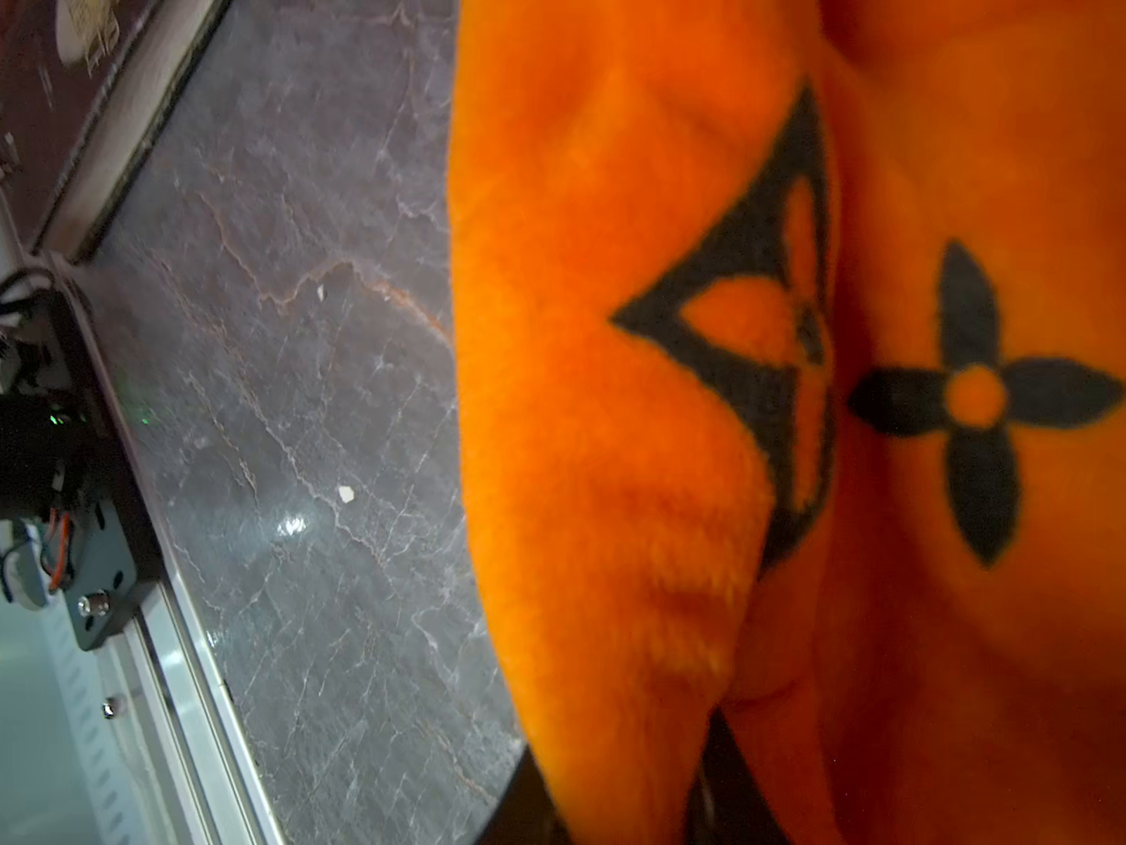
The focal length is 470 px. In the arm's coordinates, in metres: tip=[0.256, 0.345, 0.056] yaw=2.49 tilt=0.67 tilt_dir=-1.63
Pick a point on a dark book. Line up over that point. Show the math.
Dark book: pixel (96, 63)
Spot straight below the gripper: (690, 619)
Gap right in the image ≈ -0.312 m
Gap up in the image ≈ 0.233 m
Image right, in the arm's axes = (cos(yaw), sin(yaw)) = (cos(2.49), sin(2.49)) = (-0.795, 0.606)
Image up, in the arm's axes = (-sin(yaw), cos(yaw)) = (-0.606, -0.795)
Move = gap right * image right + gap up * image up = -0.312 * (-0.795, 0.606) + 0.233 * (-0.606, -0.795) = (0.107, -0.374) m
New position = tip + move = (0.256, 0.345) + (0.107, -0.374) = (0.363, -0.029) m
Distance to move = sqrt(0.107^2 + (-0.374)^2) = 0.389 m
Lined up before the move (within 0.02 m)? 0.389 >= 0.02, so no
